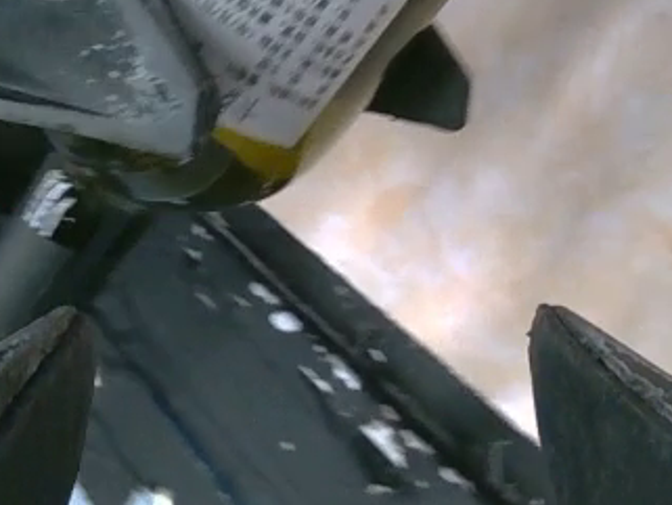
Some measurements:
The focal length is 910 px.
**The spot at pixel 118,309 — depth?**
14.9 inches

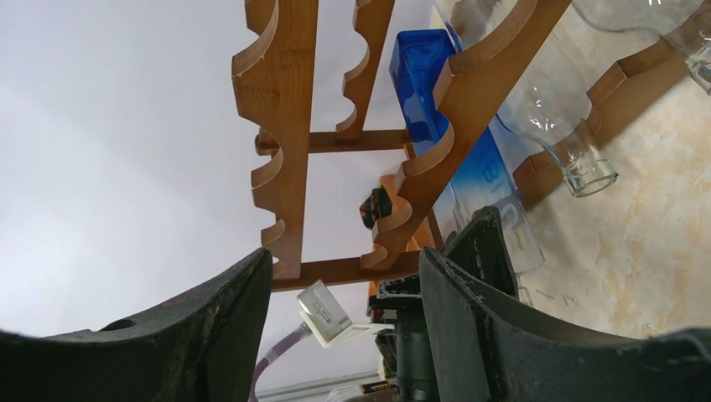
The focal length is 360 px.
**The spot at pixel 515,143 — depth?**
12.9 inches

